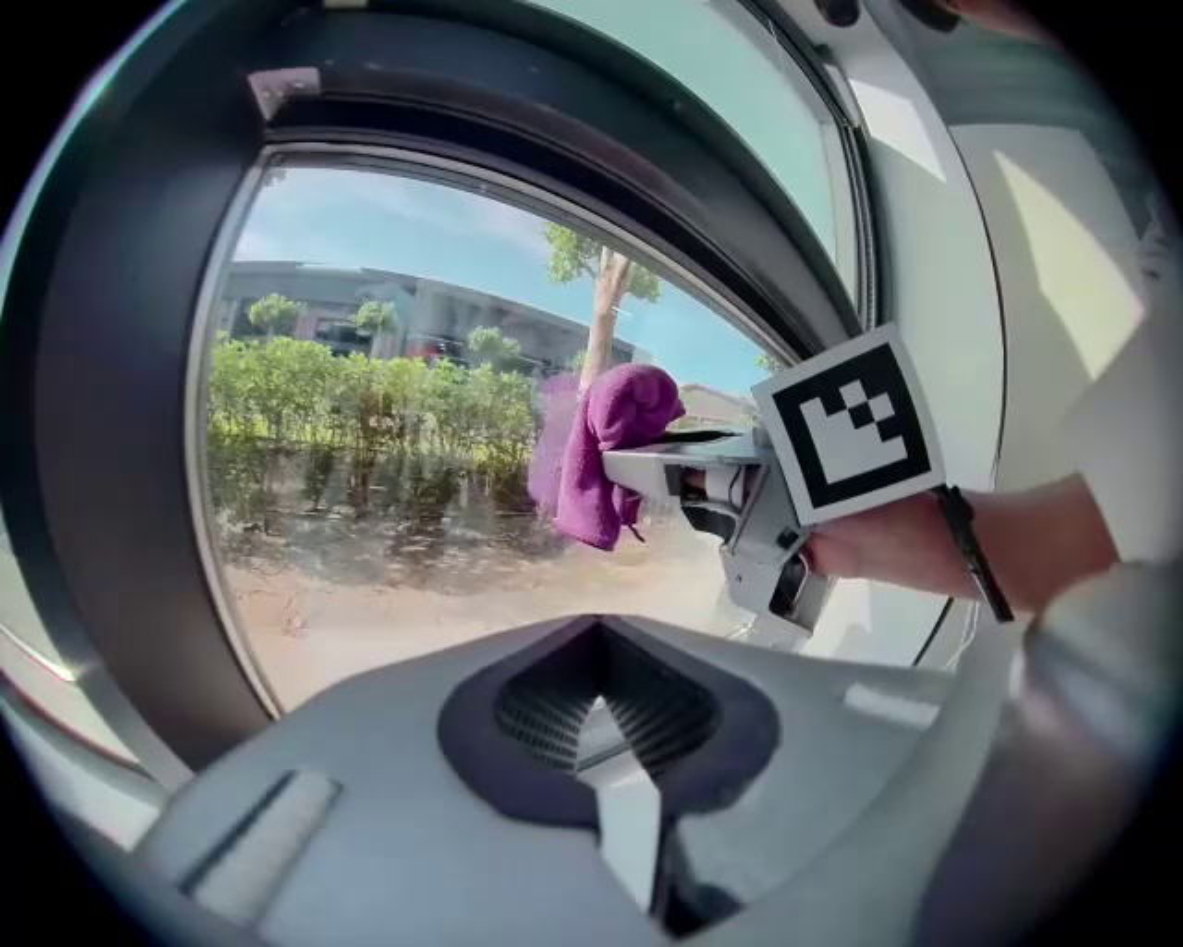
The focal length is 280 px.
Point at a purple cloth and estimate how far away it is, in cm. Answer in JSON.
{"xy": [625, 409], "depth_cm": 19.2}
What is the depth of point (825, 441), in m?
0.096
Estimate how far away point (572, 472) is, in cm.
22.4
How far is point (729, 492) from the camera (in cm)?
14.5
